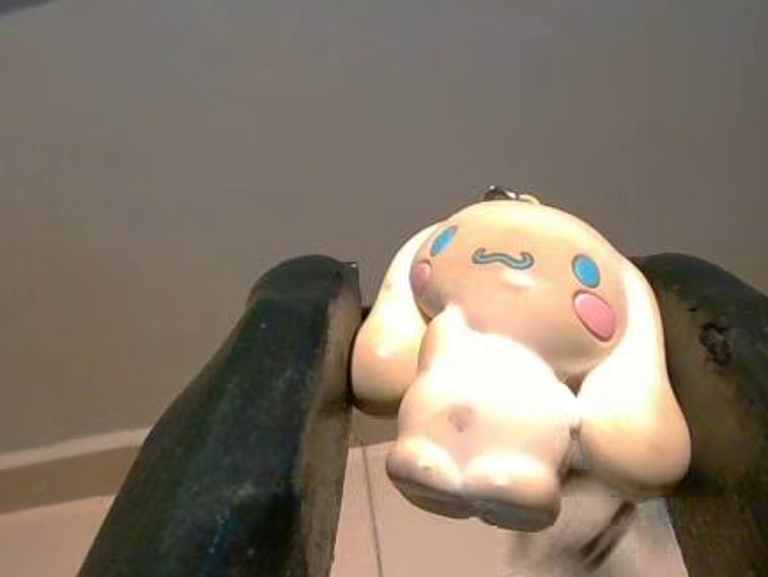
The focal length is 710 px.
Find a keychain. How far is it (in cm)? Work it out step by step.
Position in the image: (510, 353)
Edge pixels: (361, 325), (676, 400)
Size in pixels = sqrt((676 - 361)^2 + (400 - 325)^2) = 324 px
Real size: about 3.8 cm
Distance = focal length * real size / size in pixels = 710 * 3.8 / 324 = 8.3 cm
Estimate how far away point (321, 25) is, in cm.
58.6
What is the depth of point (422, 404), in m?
0.076
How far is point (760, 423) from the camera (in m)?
0.065
